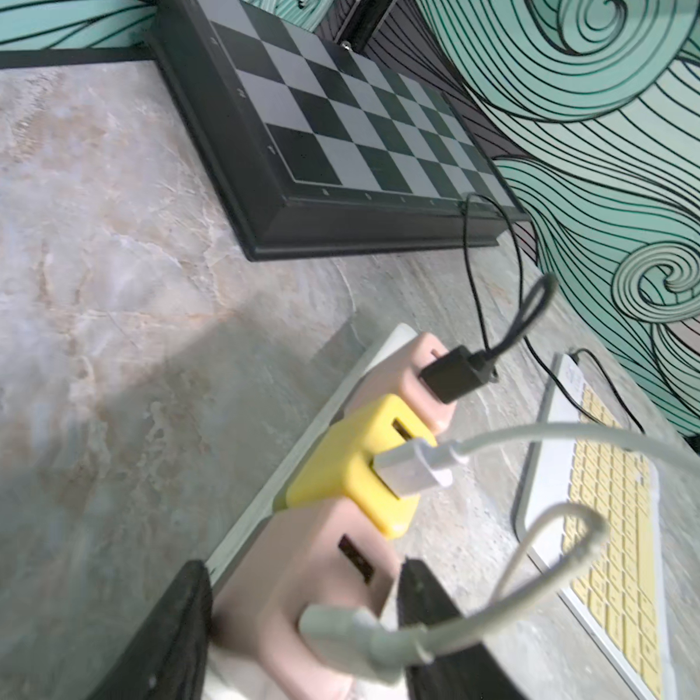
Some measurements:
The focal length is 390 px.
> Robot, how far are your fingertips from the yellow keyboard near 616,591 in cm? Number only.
29.7
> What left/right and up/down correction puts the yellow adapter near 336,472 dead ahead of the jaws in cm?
right by 1.0, up by 0.5
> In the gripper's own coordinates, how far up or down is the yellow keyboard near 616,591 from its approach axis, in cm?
down by 17.0
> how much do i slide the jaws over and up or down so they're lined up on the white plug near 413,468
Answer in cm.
right by 3.2, up by 1.0
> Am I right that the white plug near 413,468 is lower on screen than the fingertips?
no
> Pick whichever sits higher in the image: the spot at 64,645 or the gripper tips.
the gripper tips
